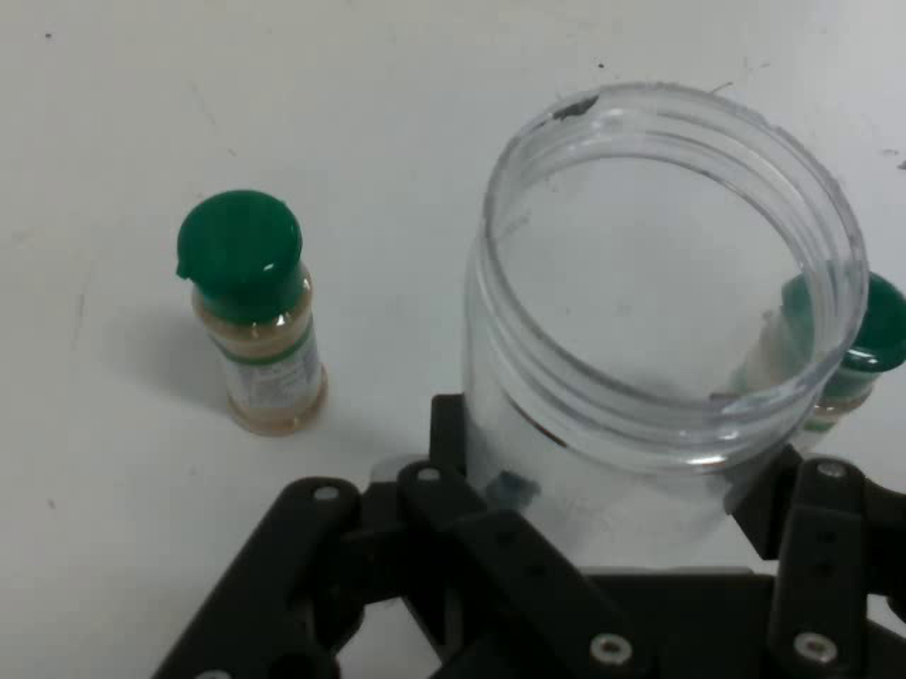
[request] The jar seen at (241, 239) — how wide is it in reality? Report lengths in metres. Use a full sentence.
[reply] Width-wise, the jar seen at (241, 239) comes in at 0.034 metres.
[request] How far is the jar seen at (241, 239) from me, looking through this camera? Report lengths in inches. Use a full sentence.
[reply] The distance between the lens and the jar seen at (241, 239) is 10.1 inches.
